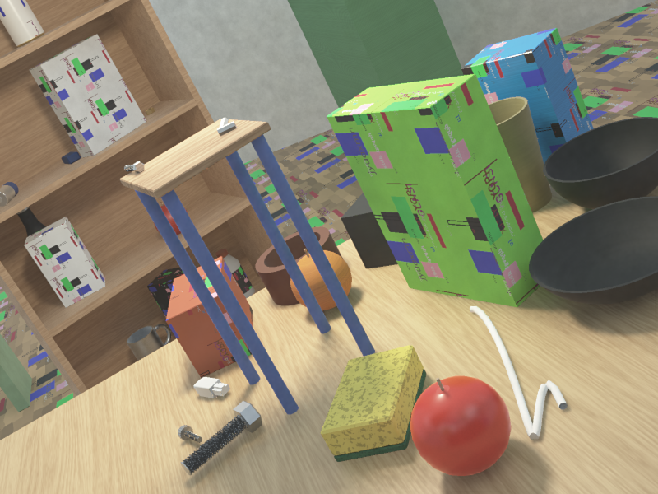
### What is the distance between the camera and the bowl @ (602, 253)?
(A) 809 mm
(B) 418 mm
(A) 809 mm

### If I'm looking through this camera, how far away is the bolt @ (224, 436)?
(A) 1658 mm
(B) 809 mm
(B) 809 mm

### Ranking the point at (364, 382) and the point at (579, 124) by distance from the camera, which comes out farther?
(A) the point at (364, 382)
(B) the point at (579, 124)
(B) the point at (579, 124)

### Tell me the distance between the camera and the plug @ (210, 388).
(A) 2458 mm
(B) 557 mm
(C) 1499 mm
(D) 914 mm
(D) 914 mm

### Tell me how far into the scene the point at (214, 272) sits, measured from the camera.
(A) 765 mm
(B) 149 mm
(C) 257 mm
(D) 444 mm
(A) 765 mm

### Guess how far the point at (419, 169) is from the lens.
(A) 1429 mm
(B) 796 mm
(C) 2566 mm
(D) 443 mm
(B) 796 mm

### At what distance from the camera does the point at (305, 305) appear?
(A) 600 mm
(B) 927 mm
(B) 927 mm

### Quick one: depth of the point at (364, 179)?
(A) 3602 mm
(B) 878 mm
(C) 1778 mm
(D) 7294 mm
(B) 878 mm

